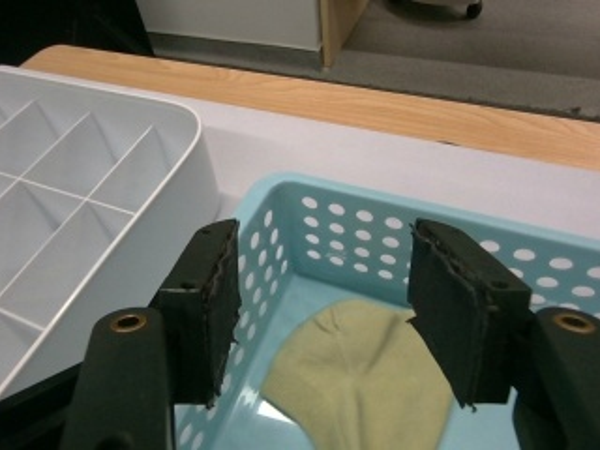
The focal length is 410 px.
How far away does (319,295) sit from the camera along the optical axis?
0.850 feet

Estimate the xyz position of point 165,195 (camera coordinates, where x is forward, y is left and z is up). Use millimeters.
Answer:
(230, 76, 16)

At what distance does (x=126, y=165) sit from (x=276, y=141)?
5.14 inches

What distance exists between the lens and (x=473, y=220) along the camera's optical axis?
0.186m

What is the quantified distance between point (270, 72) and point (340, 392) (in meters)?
1.467

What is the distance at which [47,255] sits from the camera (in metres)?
0.236

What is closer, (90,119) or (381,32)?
(90,119)

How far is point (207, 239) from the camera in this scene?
0.297ft

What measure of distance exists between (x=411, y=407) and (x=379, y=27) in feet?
5.597

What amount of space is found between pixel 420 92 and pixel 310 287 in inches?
49.37

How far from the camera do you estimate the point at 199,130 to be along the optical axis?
25.0cm

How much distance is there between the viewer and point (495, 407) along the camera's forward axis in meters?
0.209

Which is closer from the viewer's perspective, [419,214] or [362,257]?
[419,214]

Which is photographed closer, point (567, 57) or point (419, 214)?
point (419, 214)

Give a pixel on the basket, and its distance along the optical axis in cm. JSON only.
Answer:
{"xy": [392, 203], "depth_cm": 19.6}

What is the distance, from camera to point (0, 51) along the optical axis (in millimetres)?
1118

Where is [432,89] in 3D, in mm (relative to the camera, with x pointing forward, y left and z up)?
(1358, -438, 451)

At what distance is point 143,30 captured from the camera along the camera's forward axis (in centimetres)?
139.6
